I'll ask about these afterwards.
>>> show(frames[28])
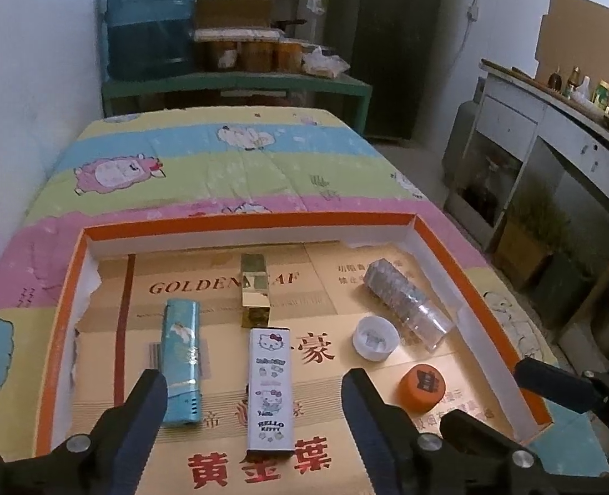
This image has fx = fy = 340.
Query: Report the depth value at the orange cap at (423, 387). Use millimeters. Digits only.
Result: 190
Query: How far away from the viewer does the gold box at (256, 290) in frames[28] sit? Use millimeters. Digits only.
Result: 218
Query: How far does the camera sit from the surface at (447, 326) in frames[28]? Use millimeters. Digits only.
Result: 226
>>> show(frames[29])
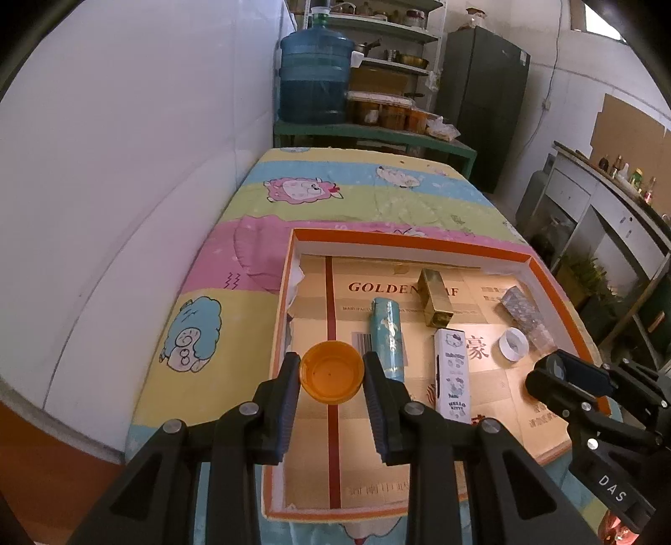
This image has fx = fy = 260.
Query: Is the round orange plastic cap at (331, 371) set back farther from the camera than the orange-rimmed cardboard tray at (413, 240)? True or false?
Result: false
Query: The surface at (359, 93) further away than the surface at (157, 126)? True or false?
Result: true
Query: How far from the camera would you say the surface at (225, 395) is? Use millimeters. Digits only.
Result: 154
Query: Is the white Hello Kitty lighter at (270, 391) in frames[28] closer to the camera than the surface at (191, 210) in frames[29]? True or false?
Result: true
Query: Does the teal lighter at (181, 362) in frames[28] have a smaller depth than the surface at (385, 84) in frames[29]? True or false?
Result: true
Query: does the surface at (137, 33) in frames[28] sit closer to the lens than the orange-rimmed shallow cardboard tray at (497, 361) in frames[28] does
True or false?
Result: false
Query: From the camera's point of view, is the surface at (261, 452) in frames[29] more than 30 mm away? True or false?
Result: true
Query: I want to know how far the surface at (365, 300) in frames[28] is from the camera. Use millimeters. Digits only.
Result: 257
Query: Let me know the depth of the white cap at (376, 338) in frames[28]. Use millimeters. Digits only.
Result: 216
